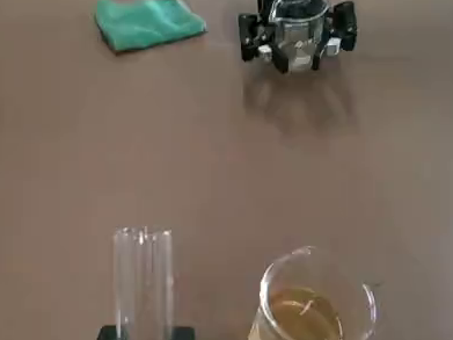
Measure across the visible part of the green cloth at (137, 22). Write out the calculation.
Physical size ≈ 15.4 cm
Edge pixels: (99, 25), (201, 17)
Size in pixels = √((201 − 99)² + (25 − 17)²) = 102 px
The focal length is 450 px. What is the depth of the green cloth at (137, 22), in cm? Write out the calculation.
Depth = focal length × physical size / size in pixels = 450 × 15.4 / 102 = 67.9 cm
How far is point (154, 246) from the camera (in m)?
0.14
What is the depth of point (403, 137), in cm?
54.0
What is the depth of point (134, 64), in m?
0.62
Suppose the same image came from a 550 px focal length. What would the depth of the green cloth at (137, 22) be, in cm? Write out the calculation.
Depth = focal length × physical size / size in pixels = 550 × 15.4 / 102 = 83.0 cm
